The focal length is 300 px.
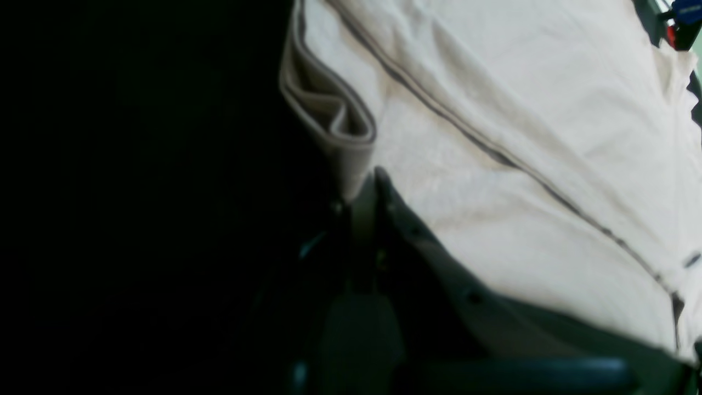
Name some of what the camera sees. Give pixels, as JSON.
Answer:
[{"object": "shirt", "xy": [493, 109]}]

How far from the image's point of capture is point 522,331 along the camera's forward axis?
2.30 inches

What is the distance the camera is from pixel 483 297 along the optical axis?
0.065 m
